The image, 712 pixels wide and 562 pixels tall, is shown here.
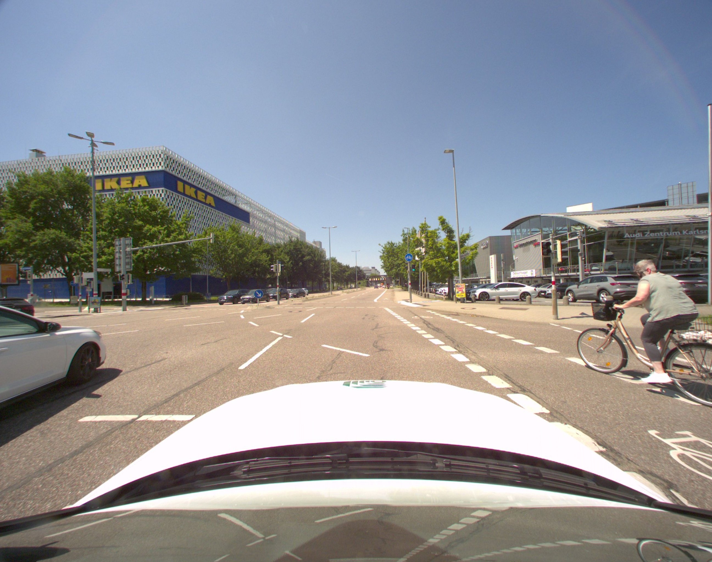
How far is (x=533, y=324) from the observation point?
9219 mm

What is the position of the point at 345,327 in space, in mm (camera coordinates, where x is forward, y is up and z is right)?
(9309, -1661, -527)

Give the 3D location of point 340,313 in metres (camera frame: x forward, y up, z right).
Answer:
(14.13, -1.77, -1.10)

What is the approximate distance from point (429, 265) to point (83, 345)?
19.8 metres

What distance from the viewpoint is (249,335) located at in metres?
8.14

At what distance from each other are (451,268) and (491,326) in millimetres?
11814

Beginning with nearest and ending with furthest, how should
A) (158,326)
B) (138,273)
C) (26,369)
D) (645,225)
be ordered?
(26,369), (158,326), (645,225), (138,273)

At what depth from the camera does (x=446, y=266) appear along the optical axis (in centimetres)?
1961

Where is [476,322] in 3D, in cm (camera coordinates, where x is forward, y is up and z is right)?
(993, -158, 430)

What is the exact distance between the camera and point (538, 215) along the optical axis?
40123 mm

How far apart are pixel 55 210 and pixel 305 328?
48099 millimetres

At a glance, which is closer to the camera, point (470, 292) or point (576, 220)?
point (470, 292)

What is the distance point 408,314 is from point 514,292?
35.0 ft

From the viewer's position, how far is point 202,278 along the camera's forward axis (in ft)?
199

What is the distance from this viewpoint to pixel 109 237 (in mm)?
33650

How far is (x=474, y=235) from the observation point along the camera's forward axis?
793 inches

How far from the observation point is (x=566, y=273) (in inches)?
1351

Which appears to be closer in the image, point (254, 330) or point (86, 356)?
point (86, 356)

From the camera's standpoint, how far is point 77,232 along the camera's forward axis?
1433 inches

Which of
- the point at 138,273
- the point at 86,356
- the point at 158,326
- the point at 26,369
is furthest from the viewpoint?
the point at 138,273

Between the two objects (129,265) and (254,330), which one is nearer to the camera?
(254,330)

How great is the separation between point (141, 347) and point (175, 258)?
3954cm

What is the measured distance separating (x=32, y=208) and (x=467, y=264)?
53.1 meters
